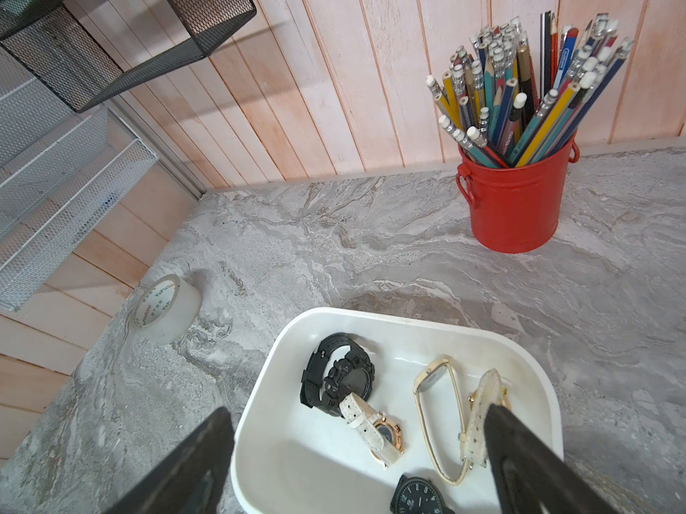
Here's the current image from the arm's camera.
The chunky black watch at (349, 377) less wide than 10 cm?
yes
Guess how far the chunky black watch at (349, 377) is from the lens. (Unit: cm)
Somewhere near 27.6 cm.
